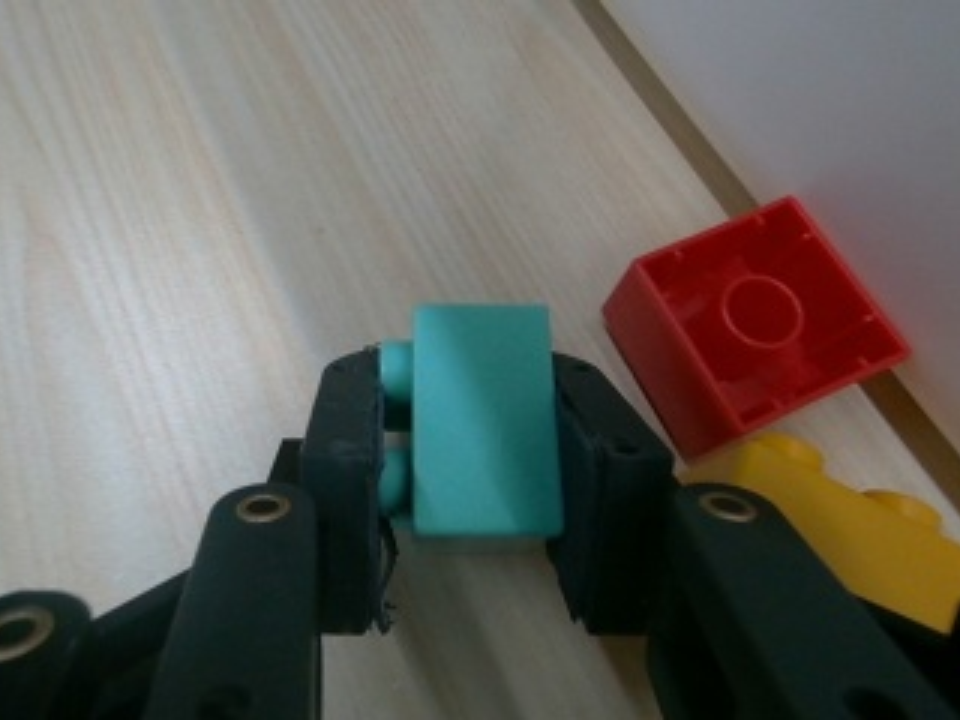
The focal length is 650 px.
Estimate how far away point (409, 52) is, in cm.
15.0
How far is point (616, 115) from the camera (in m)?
0.143
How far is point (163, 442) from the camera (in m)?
0.118
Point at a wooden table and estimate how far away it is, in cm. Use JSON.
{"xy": [64, 256], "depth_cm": 13.1}
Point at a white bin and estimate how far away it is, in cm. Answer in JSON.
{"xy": [871, 136], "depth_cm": 9.3}
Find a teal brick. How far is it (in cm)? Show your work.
Location: (487, 451)
Edge pixels: (486, 304), (486, 535)
Span in the image = 535 − 304 = 231 px
Actual span ≈ 3.1 cm
Distance = focal length × actual span ÷ span in the image = 650 × 3.1 ÷ 231 = 8.7 cm
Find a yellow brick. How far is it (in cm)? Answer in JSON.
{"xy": [859, 541], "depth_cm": 6.8}
